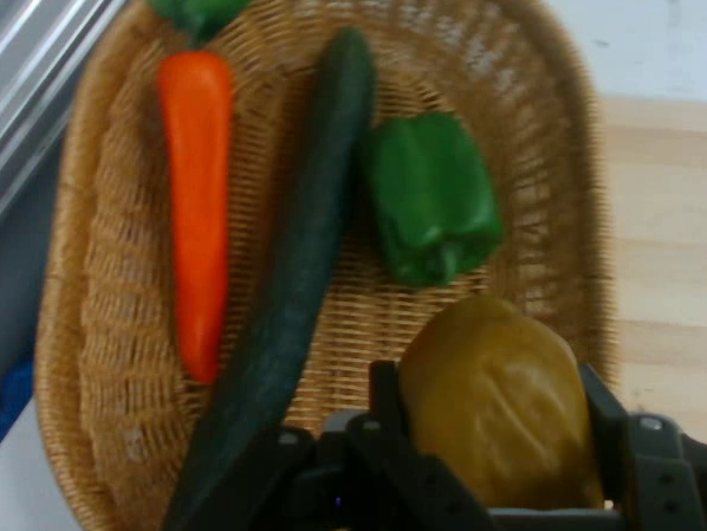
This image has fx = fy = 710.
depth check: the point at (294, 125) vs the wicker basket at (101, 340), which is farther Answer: The point at (294, 125).
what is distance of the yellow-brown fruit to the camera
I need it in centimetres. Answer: ~14.9 centimeters.
